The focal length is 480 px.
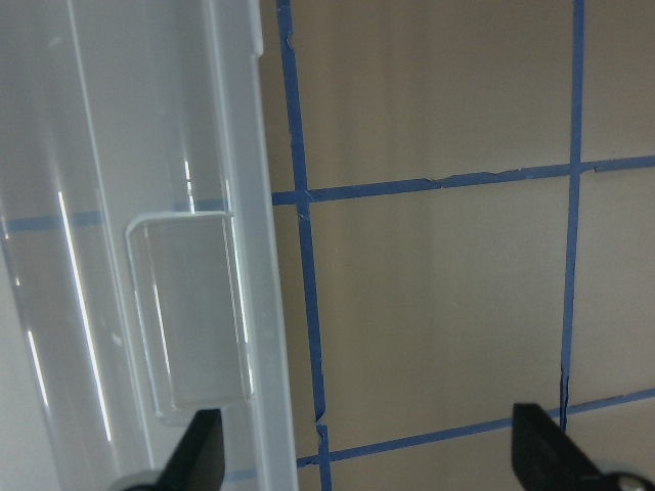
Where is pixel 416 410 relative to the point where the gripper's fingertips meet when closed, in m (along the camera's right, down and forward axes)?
(0.067, 0.094, 0.277)

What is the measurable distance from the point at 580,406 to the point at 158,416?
0.40 meters

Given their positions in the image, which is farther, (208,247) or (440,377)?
(440,377)

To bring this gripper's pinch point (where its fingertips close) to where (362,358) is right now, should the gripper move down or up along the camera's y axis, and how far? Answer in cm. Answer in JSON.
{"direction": "down", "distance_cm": 4.1}

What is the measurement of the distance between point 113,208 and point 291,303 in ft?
0.50

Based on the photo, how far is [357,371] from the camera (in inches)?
16.39

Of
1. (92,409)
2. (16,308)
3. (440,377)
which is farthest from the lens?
(440,377)

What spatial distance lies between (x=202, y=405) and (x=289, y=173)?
20.6 centimetres

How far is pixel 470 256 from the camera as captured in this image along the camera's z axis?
0.41 m

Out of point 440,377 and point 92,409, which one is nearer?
point 92,409

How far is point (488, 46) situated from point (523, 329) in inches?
9.80

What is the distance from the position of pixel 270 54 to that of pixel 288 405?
28.5 centimetres

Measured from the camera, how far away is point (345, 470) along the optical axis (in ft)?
1.44

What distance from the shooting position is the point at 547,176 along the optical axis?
0.41 meters

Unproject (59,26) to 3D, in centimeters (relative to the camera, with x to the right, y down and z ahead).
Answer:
(-17.9, -14.6, 31.5)

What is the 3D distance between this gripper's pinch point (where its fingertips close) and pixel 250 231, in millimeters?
233

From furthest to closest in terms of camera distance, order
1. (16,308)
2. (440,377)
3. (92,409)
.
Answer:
(440,377)
(92,409)
(16,308)

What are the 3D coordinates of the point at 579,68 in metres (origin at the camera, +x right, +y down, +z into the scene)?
(0.206, -0.146, 0.390)

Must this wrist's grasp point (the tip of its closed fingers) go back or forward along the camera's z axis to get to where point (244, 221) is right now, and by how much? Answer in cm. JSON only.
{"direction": "forward", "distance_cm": 20.7}

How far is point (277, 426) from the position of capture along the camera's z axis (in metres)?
0.41

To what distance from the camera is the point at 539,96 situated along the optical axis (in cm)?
38.9

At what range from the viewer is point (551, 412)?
0.47 metres

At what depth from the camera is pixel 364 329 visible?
40.8cm

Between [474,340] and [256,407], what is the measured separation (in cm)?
20.2

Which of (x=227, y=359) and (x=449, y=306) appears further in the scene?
(x=449, y=306)

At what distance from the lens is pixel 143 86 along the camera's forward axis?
0.33 m

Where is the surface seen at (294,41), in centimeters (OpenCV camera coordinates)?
(-2.6, -14.8, 34.5)
